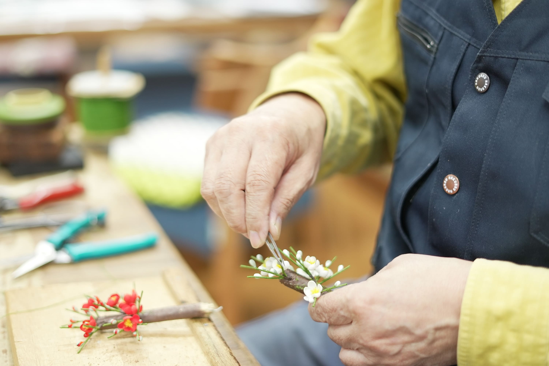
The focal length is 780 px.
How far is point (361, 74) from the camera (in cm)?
89.7
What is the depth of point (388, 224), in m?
0.812
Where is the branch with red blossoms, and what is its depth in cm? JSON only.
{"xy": [129, 315], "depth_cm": 67.2}
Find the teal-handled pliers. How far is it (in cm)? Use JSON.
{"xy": [82, 249], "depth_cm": 78.8}
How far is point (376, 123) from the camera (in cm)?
89.5
